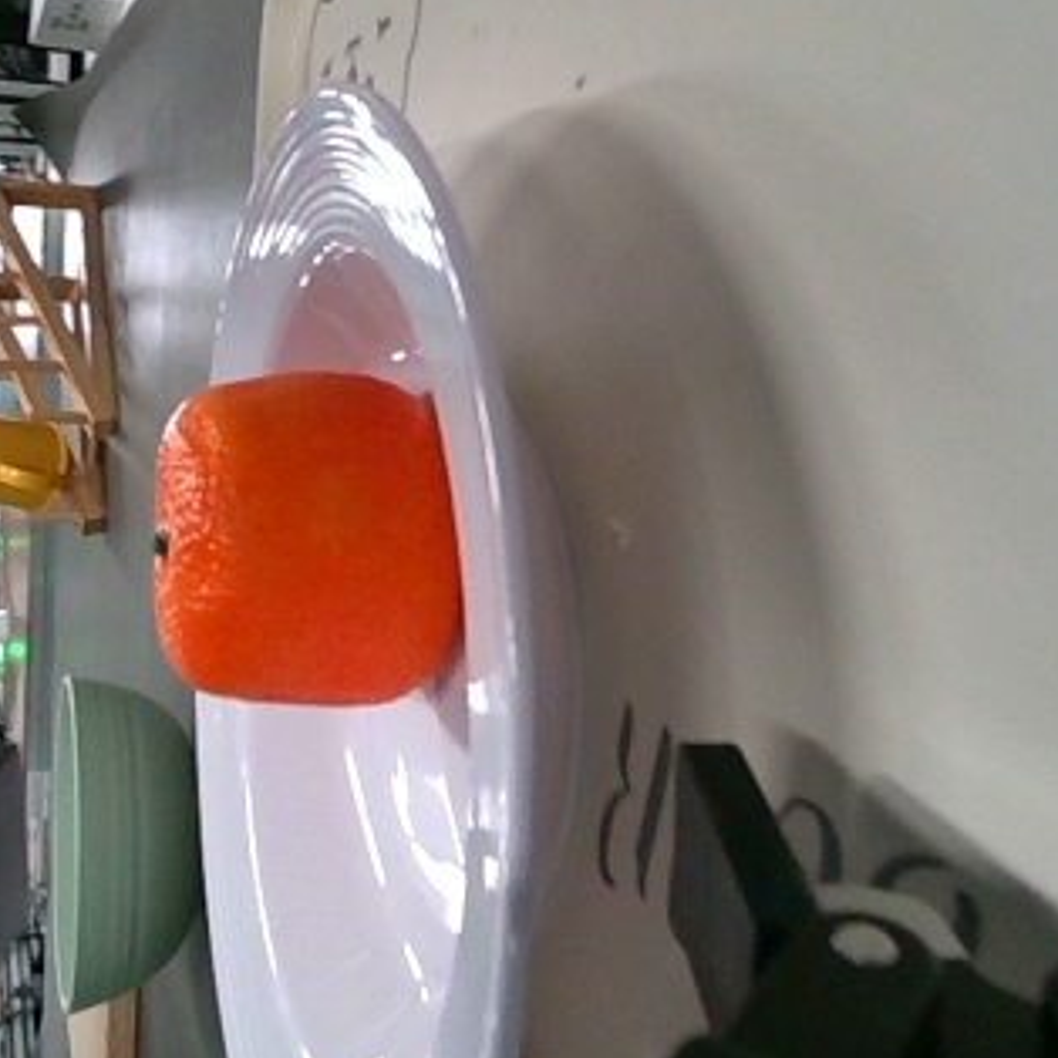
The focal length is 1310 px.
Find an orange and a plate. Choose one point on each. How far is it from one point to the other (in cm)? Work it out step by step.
Orange: pixel (304, 483), depth ≈ 23.2 cm
Plate: pixel (379, 837), depth ≈ 28.4 cm
Difference across the image ≈ 8.4 cm
Depth difference = 28.4 - 23.2 = 5.2 cm
Straight-line distance = sqrt(difference across the image^2 + depth difference^2) = sqrt(8.4^2 + 5.2^2) = 9.9 cm
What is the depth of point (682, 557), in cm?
18.3
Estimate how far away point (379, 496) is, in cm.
23.4
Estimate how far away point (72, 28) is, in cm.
115.3
